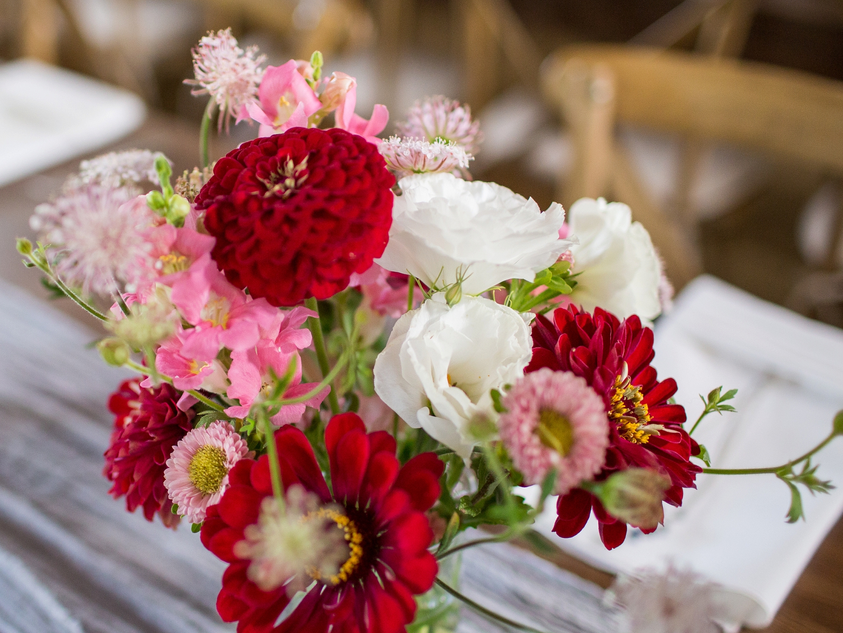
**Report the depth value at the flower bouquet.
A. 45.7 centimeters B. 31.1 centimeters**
A

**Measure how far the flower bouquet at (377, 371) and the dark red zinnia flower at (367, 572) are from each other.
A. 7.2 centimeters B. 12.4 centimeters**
A

